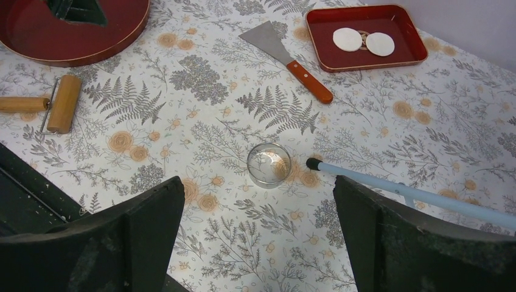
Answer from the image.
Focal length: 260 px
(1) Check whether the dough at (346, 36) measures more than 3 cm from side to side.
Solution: yes
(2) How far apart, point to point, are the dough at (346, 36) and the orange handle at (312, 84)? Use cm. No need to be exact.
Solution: The actual distance between the dough at (346, 36) and the orange handle at (312, 84) is close to 17 cm.
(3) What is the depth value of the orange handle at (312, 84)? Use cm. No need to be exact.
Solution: In this image, the depth of the orange handle at (312, 84) is roughly 50 cm.
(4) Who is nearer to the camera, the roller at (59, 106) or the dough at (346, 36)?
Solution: Of the roller at (59, 106) and the dough at (346, 36), the shallower in depth is the roller.
